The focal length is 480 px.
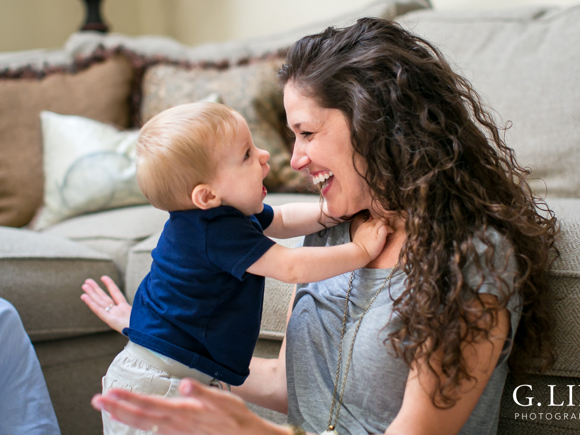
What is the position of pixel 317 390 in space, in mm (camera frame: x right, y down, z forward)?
(48, 301, 832)

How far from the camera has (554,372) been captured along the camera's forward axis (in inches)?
31.2

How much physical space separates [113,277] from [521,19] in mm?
1519

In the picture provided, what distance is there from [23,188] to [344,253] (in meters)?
1.58

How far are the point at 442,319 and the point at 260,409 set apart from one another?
60 centimetres

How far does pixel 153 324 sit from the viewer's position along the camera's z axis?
84 cm

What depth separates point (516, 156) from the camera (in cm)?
144

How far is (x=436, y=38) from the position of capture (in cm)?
164

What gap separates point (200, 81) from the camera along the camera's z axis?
1970 mm

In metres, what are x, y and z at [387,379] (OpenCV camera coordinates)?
(0.15, 0.24, 0.72)

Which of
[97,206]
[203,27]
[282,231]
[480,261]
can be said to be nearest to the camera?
[480,261]

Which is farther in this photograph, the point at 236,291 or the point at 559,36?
the point at 559,36

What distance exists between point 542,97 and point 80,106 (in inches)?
66.6

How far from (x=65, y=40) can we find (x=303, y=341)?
9.80 feet

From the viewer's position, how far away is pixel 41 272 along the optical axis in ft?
4.28

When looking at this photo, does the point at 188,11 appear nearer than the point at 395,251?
No

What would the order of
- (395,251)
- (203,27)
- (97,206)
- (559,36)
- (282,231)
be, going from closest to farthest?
1. (395,251)
2. (282,231)
3. (559,36)
4. (97,206)
5. (203,27)

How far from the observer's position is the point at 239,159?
831 millimetres

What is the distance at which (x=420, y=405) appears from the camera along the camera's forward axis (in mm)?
668

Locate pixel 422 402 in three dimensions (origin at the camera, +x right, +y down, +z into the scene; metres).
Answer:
(0.18, 0.26, 0.67)

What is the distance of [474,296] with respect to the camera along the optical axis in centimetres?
67

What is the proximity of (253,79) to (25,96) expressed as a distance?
92 cm

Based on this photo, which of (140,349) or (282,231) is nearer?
(140,349)
